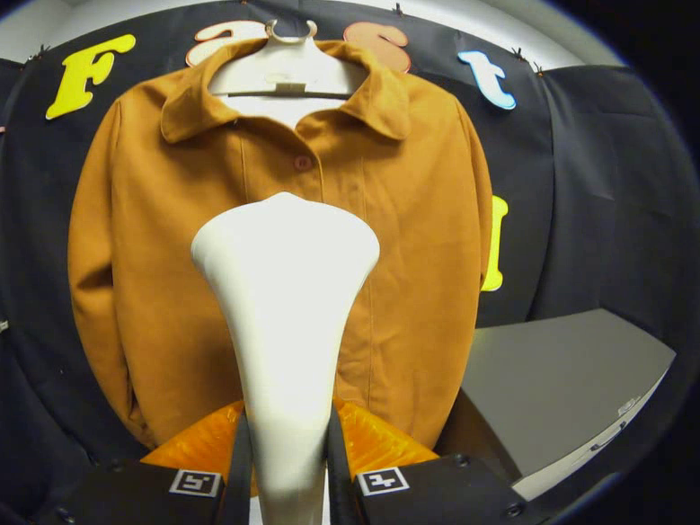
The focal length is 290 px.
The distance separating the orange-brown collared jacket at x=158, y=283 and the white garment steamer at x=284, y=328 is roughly 16.2 cm.
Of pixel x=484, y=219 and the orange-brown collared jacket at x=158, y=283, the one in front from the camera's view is the orange-brown collared jacket at x=158, y=283.
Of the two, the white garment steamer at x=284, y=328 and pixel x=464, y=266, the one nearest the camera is the white garment steamer at x=284, y=328.
